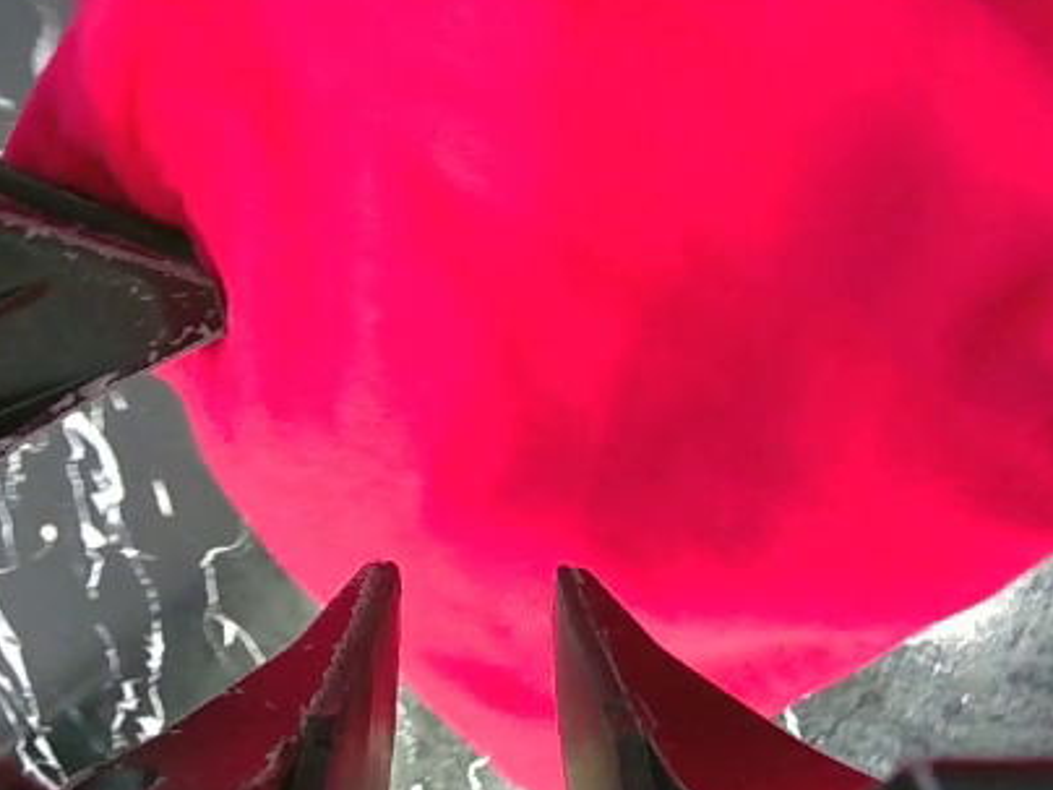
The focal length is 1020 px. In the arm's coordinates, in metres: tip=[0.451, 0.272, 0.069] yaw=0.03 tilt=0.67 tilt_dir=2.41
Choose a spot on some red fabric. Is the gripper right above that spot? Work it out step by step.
Red fabric: at (762, 220)
Spot straight below the gripper: (573, 494)
Error right in the picture ≈ 0.028 m
Error up in the picture ≈ 0.050 m
Picture right, in the arm's axes = (cos(yaw), sin(yaw)) = (cos(0.03), sin(0.03)) = (1.000, 0.030)
Picture up, in the arm's axes = (-sin(yaw), cos(yaw)) = (-0.030, 1.000)
Move = error right · picture right + error up · picture up = 0.028 · (1.000, 0.030) + 0.050 · (-0.030, 1.000) = (0.026, 0.051) m
Target = tip + move = (0.451, 0.272) + (0.026, 0.051) = (0.477, 0.323) m
Length of the move = √(0.026² + 0.051²) = 0.057 m
Lined up (within 0.02 m)? 0.057 ≥ 0.02, so no
